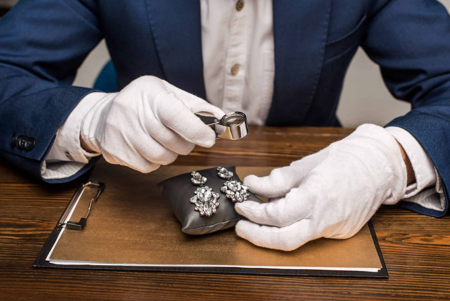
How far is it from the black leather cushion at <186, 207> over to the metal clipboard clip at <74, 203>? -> 13.0cm
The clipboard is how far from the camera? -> 49.2cm
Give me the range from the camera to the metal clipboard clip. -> 54.3cm
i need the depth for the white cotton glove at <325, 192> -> 47.6cm
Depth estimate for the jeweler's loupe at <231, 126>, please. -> 48.6cm
